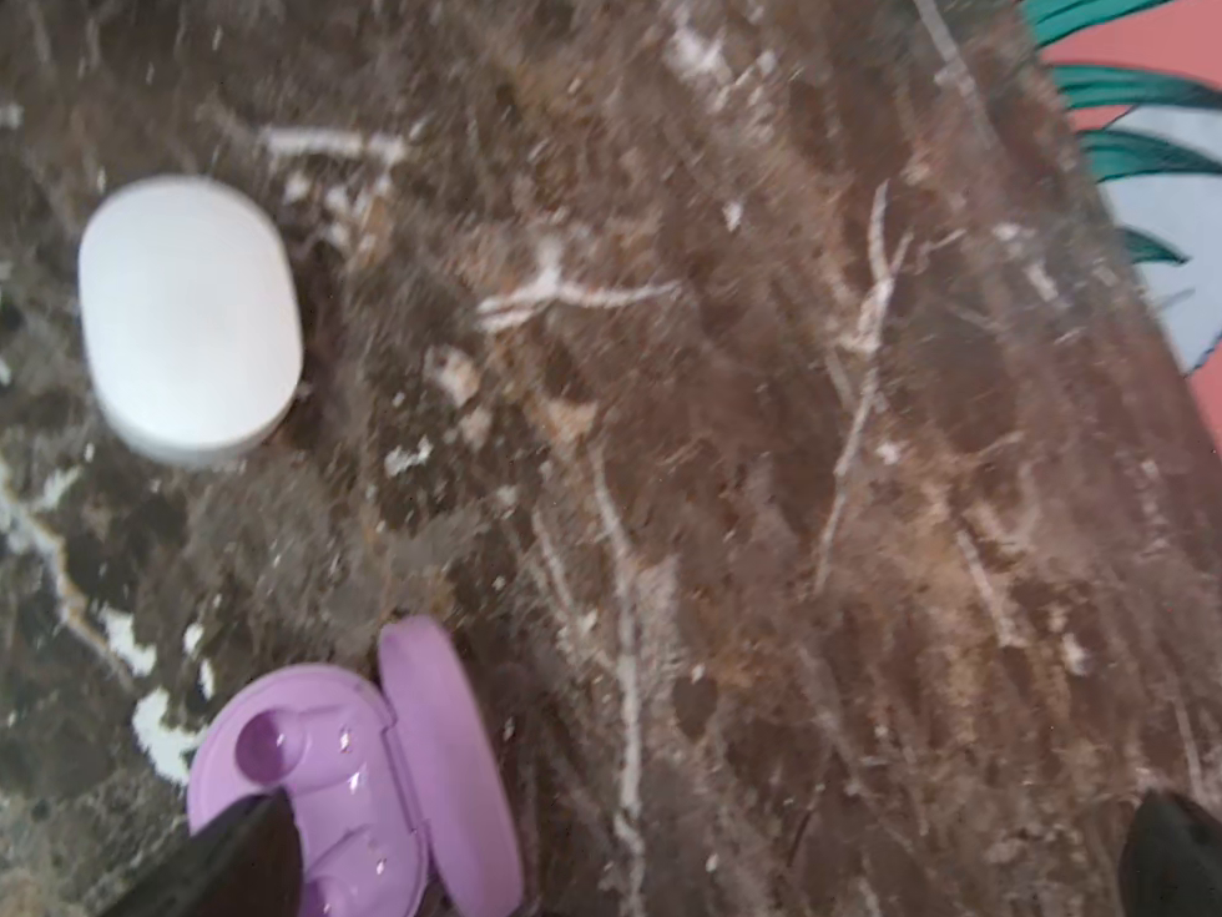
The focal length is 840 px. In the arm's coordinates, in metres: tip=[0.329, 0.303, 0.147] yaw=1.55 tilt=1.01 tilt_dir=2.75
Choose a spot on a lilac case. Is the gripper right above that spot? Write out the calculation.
Lilac case: at (362, 779)
Going straight down, the gripper lands at: (475, 820)
Gap right in the picture ~ -0.015 m
Gap up in the picture ~ 0.007 m
Picture right, in the arm's axes = (cos(yaw), sin(yaw)) = (cos(1.55), sin(1.55)) = (0.021, 1.000)
Picture up, in the arm's axes = (-sin(yaw), cos(yaw)) = (-1.000, 0.021)
Move = gap right * picture right + gap up * picture up = -0.015 * (0.021, 1.000) + 0.007 * (-1.000, 0.021) = (-0.007, -0.015) m
New position = tip + move = (0.329, 0.303) + (-0.007, -0.015) = (0.322, 0.288) m
Length of the move = sqrt((-0.007)**2 + (-0.015)**2) = 0.017 m
Lined up (within 0.02 m)? 0.017 < 0.02, so yes
